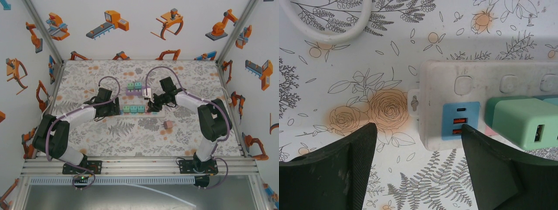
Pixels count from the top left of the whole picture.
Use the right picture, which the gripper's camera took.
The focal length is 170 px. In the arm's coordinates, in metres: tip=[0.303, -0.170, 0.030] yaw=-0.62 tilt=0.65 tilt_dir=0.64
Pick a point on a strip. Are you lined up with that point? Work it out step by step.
Strip: at (475, 87)
Where the gripper would land if lowered vertically: (414, 121)
Offset right in the image ≈ 0.046 m
Offset up in the image ≈ 0.033 m
Image right, in the arm's axes = (cos(yaw), sin(yaw)) = (cos(-0.62), sin(-0.62)) = (0.814, -0.581)
Image up, in the arm's axes = (-sin(yaw), cos(yaw)) = (0.581, 0.814)
Move = offset right × image right + offset up × image up = 0.046 × (0.814, -0.581) + 0.033 × (0.581, 0.814) = (0.057, 0.000) m
Goal = tip + move = (0.303, -0.170) + (0.057, 0.000) = (0.360, -0.170) m
Distance to move = √(0.057² + 0.000²) = 0.057 m
Lined up (within 0.02 m)? 0.057 ≥ 0.02, so no
